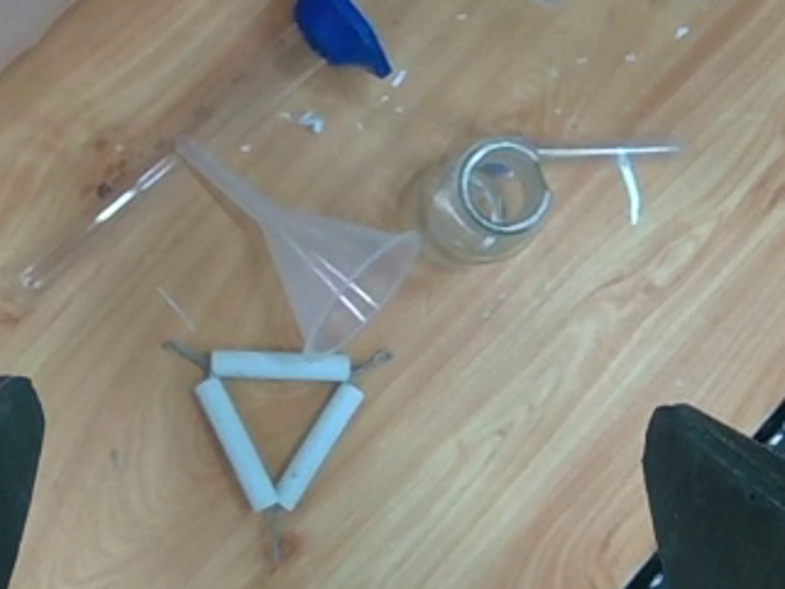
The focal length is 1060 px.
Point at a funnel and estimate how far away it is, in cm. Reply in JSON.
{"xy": [341, 262], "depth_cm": 41.8}
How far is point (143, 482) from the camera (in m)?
0.418
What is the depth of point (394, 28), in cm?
44.3
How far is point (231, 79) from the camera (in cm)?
43.4
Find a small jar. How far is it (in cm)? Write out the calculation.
Pixel: (485, 196)
Endpoints: (421, 224), (543, 180)
Span in the image = √((543 - 421)² + (224 - 180)²) = 130 px
True span ≈ 4.6 cm
Depth = focal length × true span / span in the image = 1060 × 4.6 / 130 = 37.5 cm
